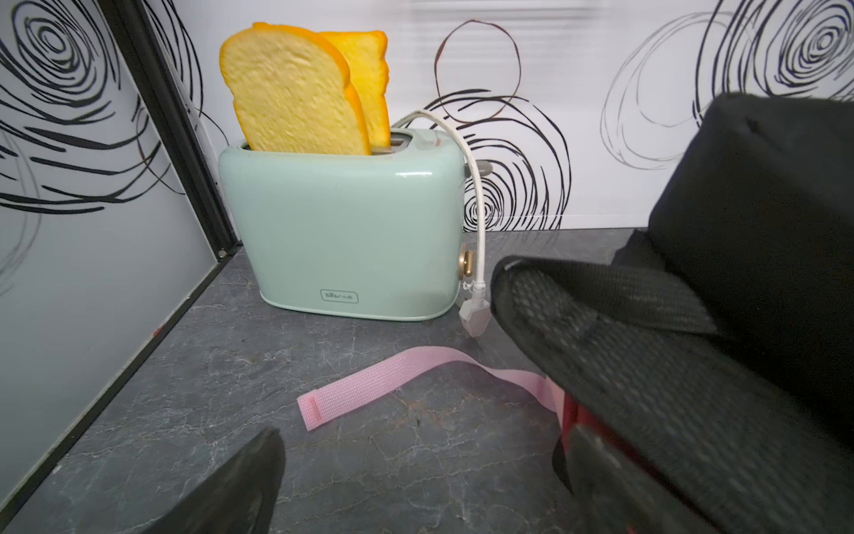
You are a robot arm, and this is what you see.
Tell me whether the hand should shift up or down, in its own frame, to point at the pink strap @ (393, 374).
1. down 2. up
1.
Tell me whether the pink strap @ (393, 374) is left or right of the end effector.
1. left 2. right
1.
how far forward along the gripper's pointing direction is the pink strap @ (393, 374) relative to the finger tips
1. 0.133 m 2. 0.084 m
1.
